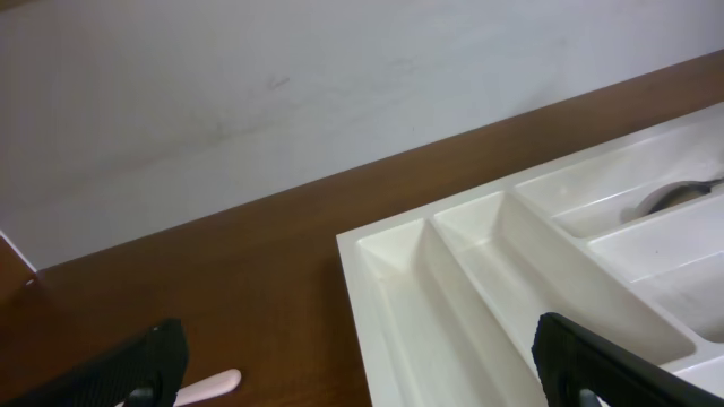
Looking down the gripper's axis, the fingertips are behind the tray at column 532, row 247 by 203 mm.
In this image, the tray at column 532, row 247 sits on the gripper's right.
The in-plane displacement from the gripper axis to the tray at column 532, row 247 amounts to 149 mm right and 104 mm down.
